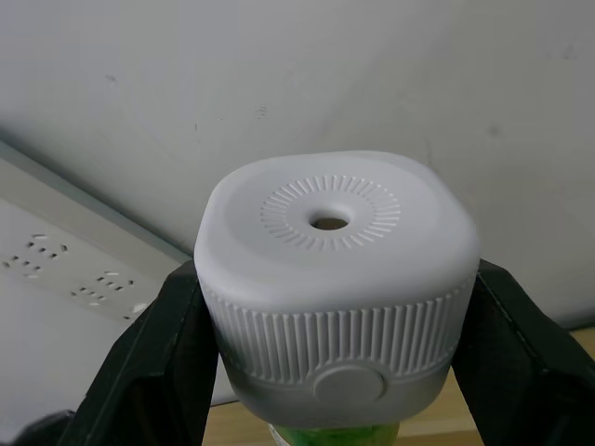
**distance camera the point at x=112, y=262
Answer in meters. Tell me briefly.**
Looks like 0.229 metres.

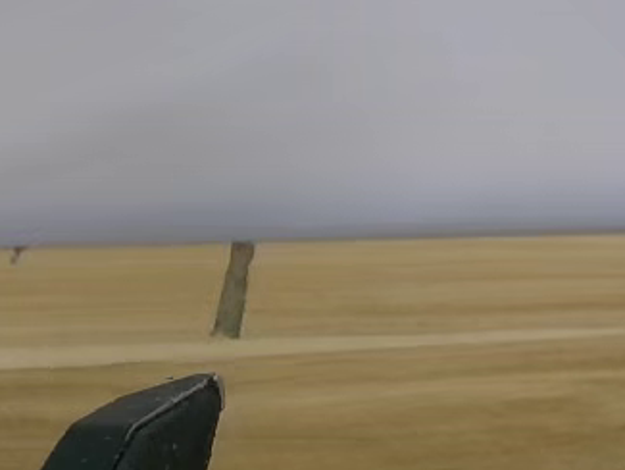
**distance camera the point at x=391, y=368
Answer in meters. Tell me briefly.**
Looks like 0.235 metres.

